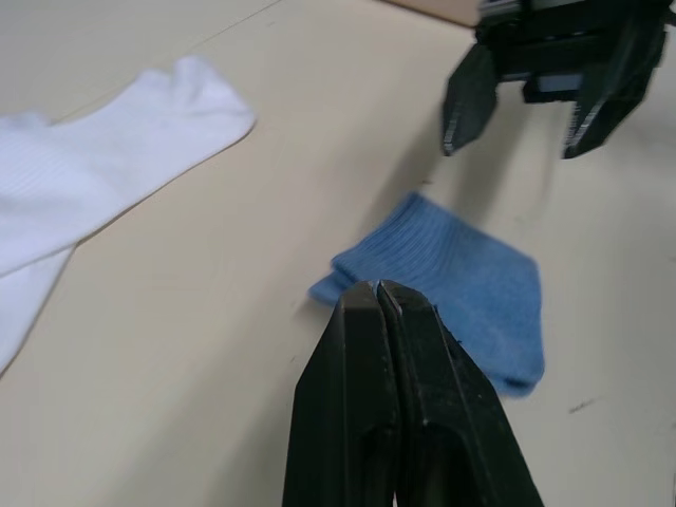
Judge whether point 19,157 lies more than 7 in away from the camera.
yes
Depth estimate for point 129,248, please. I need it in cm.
Point 129,248 sits 22.3 cm from the camera.
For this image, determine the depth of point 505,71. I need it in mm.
Looking through the camera, point 505,71 is about 191 mm away.
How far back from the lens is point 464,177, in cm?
The depth of point 464,177 is 27.5 cm.
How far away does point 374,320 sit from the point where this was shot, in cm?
The range from the camera to point 374,320 is 7.5 cm.
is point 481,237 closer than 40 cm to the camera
yes
